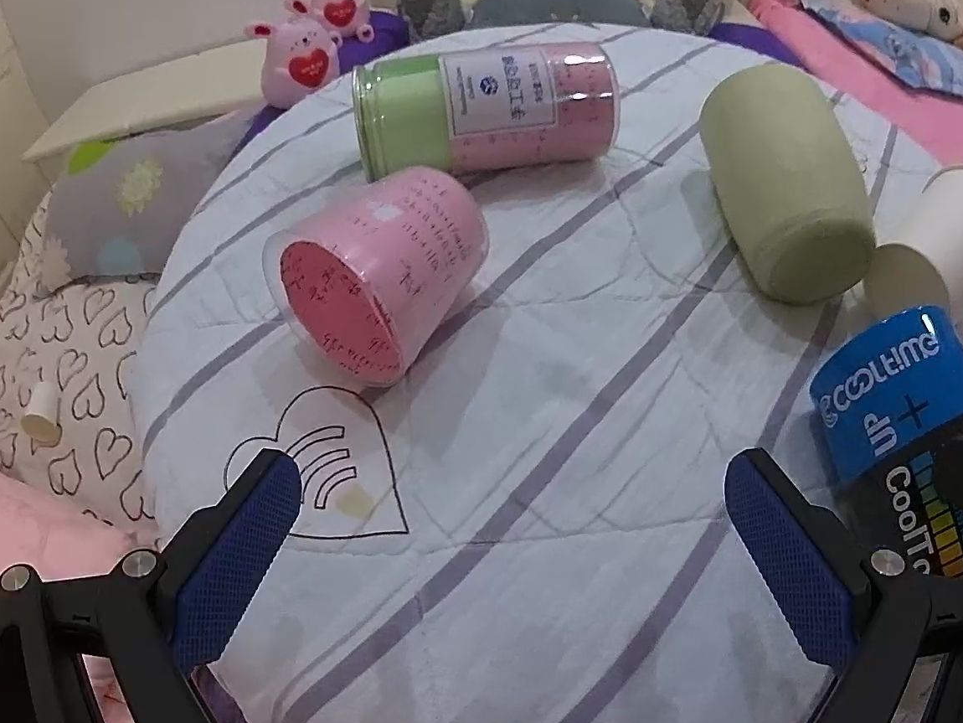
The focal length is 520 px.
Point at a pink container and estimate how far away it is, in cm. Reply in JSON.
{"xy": [369, 273], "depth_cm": 15.0}
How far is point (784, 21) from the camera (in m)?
0.893
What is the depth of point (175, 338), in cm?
20.3
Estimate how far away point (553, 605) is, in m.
0.137
